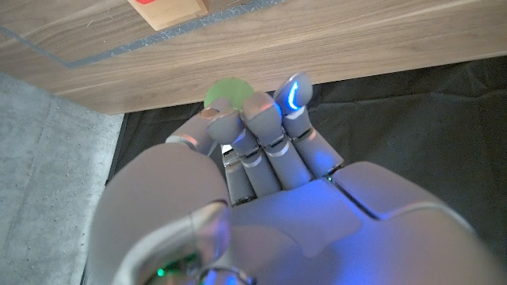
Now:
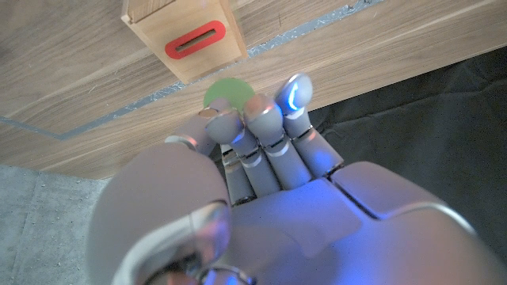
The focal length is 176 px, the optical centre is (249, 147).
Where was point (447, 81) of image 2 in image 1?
[443, 80]
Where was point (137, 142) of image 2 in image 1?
[135, 85]
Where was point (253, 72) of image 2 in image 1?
[236, 33]
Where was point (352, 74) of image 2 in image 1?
[340, 54]
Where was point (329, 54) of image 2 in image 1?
[312, 27]
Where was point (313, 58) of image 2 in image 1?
[296, 29]
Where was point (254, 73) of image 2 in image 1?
[238, 34]
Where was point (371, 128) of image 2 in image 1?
[353, 114]
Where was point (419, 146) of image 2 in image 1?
[391, 140]
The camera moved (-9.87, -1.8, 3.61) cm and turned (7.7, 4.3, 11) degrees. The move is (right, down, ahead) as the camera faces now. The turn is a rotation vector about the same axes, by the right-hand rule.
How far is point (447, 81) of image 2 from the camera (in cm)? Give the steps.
In image 1: (443, 80)
Lens distortion: small, but non-square pixels can throw off triangulation
Depth ≈ 45.2 cm
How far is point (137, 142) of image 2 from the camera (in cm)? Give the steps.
In image 1: (135, 85)
Lens distortion: small
Without the rotation = (135, 85) rotated by (-7.7, -4.3, -11) degrees = (111, 132)
Parallax in x = 111 − 137 = -26 px
Pixels from centre = 111 − 249 = -138 px
Depth = (focal length × move right − pixels from centre × move ahead) / parallax = (176 × (-9.87) − (-138) × 3.61) / (-26) = (-1737.12 − (-498.18)) / (-26) = -1238.94 / (-26) = 47.7 cm
